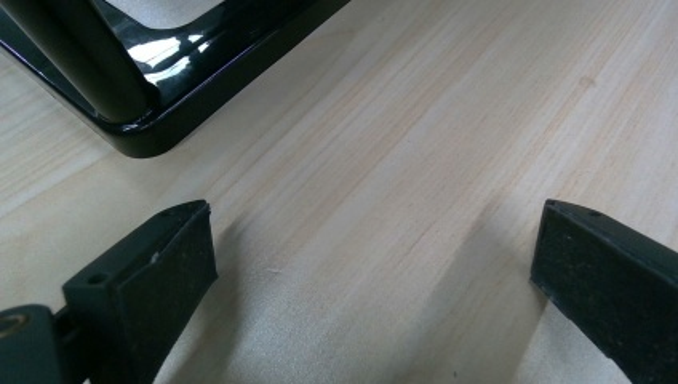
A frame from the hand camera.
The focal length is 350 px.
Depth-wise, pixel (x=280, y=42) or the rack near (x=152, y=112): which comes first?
the rack near (x=152, y=112)

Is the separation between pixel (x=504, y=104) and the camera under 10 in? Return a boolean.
true

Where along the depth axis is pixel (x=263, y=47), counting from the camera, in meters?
0.125 m

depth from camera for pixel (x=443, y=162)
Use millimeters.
115 mm

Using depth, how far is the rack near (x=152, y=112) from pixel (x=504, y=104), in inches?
4.7 in

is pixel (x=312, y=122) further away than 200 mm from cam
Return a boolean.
false

